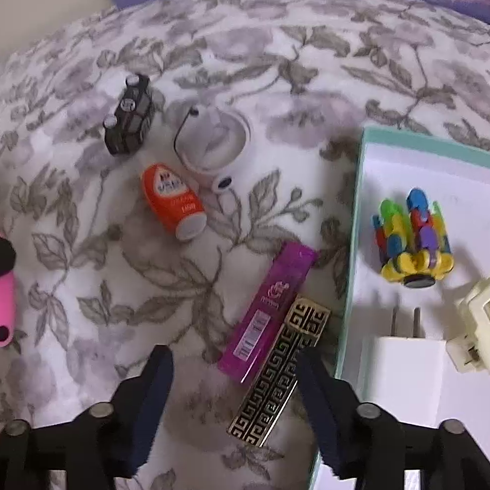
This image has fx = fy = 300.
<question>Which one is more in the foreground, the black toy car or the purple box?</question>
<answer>The purple box</answer>
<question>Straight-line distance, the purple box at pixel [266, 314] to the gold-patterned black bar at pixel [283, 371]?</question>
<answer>3.1 cm</answer>
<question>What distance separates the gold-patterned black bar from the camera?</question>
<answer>14.1 cm</answer>
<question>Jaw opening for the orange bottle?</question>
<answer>2.6 cm</answer>
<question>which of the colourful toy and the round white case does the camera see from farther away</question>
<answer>The round white case</answer>
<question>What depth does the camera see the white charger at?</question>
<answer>11.4 cm</answer>
